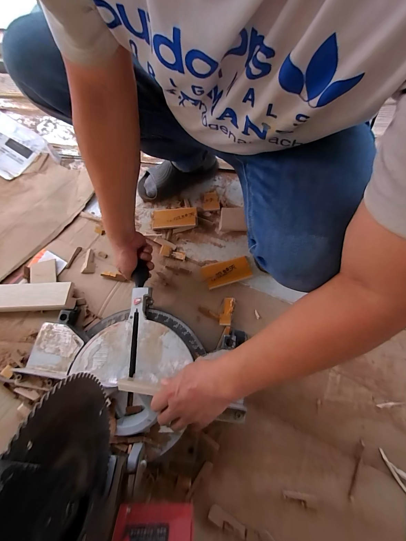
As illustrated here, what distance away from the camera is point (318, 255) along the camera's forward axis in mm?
249

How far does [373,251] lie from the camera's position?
0.22 m

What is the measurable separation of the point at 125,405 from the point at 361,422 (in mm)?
500

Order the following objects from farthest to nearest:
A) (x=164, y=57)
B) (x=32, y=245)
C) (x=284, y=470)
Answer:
(x=32, y=245)
(x=284, y=470)
(x=164, y=57)

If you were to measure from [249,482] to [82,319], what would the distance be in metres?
0.52

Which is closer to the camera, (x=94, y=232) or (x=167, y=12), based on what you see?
(x=167, y=12)

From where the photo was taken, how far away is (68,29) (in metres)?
0.24

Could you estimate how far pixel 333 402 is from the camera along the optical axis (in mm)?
522

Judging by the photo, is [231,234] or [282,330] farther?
[231,234]

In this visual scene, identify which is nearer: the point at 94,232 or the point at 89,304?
the point at 89,304

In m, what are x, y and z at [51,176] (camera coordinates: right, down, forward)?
(-0.503, -0.311, 0.777)

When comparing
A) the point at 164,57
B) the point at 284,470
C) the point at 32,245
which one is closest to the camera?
the point at 164,57

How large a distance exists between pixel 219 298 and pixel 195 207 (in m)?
0.30

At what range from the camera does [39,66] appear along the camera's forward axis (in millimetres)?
382

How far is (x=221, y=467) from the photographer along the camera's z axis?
48.9cm

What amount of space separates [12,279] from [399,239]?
824mm

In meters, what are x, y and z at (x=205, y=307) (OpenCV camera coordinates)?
(0.008, 0.096, 0.610)

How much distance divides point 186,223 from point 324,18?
1.824ft

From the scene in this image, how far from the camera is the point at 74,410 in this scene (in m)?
0.27

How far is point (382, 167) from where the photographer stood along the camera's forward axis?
182 mm

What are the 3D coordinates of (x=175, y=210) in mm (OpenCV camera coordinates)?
(-86, -185, 724)

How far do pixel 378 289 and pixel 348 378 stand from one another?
0.44m

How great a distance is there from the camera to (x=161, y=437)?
43.7 cm
